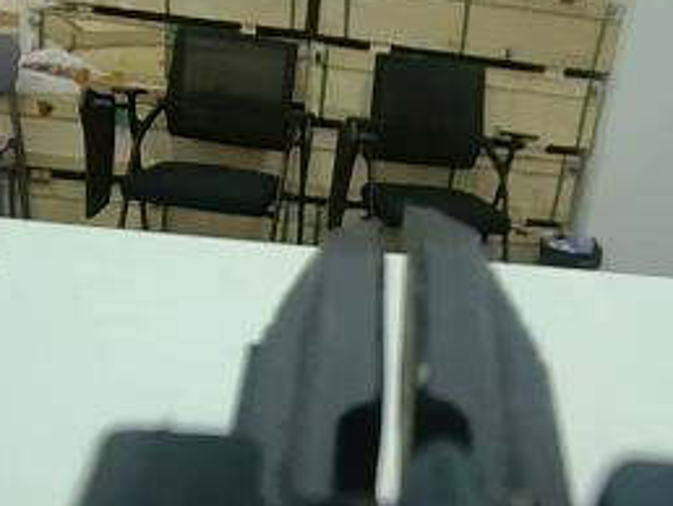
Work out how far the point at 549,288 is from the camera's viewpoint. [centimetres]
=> 60 cm
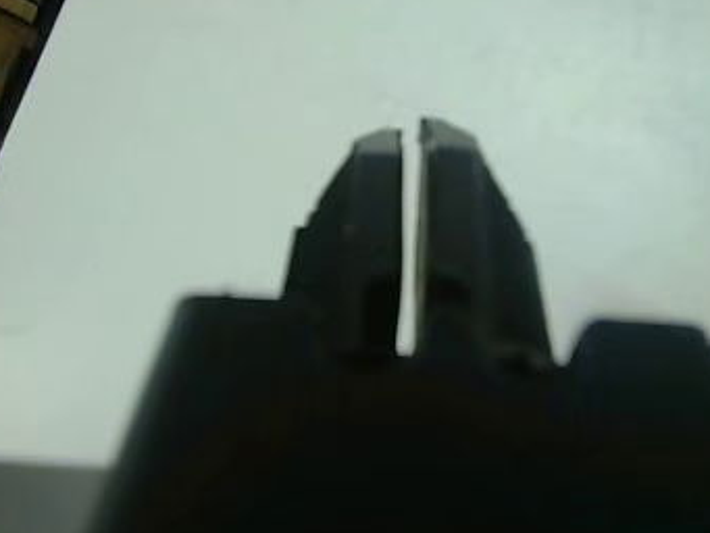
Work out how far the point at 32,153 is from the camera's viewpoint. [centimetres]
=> 39 cm
